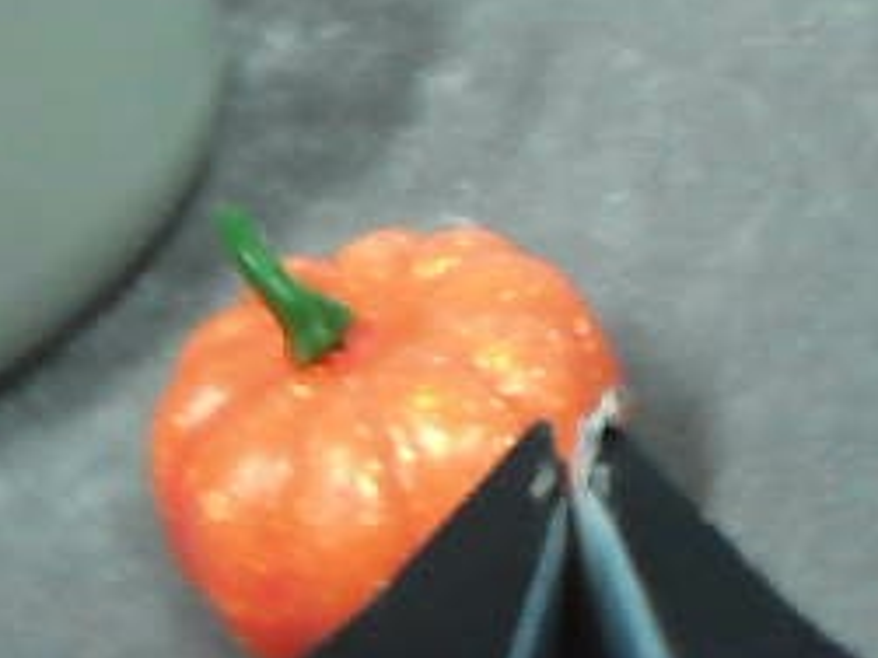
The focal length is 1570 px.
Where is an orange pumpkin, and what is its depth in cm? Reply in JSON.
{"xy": [341, 407], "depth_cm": 25.4}
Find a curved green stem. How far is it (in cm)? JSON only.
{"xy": [309, 316], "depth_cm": 26.3}
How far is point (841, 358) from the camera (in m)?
0.320
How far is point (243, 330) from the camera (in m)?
0.274
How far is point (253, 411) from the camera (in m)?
0.257
